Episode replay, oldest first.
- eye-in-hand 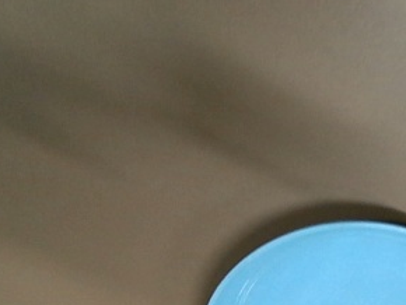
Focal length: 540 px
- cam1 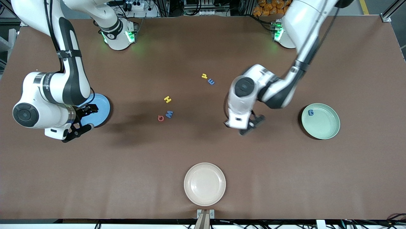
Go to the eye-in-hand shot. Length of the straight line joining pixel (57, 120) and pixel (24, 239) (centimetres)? around 8.9 cm
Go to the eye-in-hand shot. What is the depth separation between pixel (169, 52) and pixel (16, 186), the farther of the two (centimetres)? around 5.4 cm
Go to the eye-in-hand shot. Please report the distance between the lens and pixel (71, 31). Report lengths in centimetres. around 31.2 cm
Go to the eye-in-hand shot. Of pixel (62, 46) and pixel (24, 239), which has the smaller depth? pixel (62, 46)
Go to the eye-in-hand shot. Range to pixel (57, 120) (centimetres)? around 33.3 cm
